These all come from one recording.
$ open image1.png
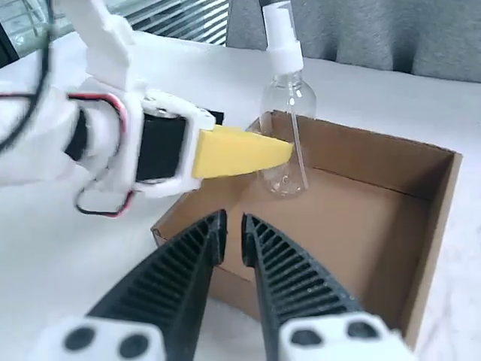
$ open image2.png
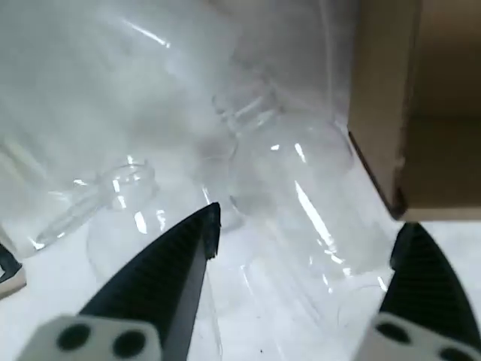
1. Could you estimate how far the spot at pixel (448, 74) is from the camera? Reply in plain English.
Maybe 0.140 metres.
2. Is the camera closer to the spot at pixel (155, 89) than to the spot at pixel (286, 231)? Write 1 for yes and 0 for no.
1
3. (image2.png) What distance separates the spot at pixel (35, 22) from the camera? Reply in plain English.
0.137 metres from the camera.
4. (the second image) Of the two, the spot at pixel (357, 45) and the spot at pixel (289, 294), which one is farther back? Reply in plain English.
It's the spot at pixel (289, 294).
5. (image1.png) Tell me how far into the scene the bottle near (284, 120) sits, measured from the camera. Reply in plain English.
Depth: 0.250 metres.
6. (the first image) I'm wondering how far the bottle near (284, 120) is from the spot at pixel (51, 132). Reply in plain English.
About 0.159 metres.
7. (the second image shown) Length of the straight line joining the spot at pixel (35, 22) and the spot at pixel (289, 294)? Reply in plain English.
Approximately 0.179 metres.
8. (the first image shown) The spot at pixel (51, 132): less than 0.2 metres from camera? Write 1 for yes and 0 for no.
1
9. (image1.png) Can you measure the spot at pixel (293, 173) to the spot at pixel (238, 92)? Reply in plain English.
Roughly 0.252 metres.
